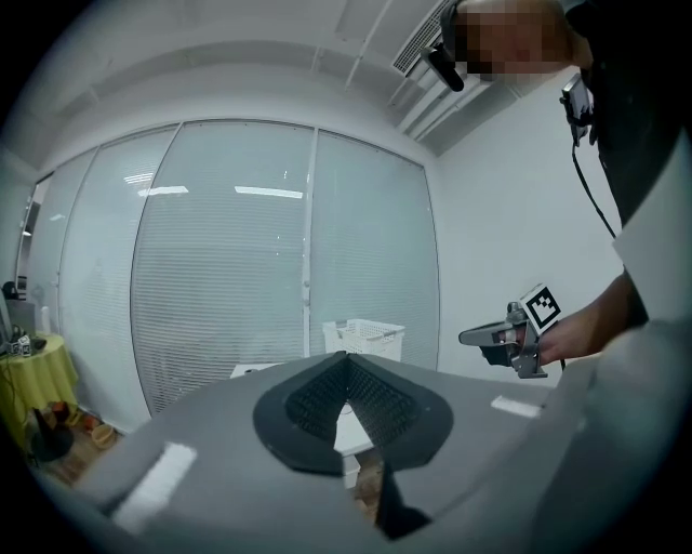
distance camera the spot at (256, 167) 0.874 meters.
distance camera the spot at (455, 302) 1.208 meters.
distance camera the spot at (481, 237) 1.046 meters.
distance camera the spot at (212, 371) 0.689 meters.
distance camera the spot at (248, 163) 0.854 meters.
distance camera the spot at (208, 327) 0.715 meters.
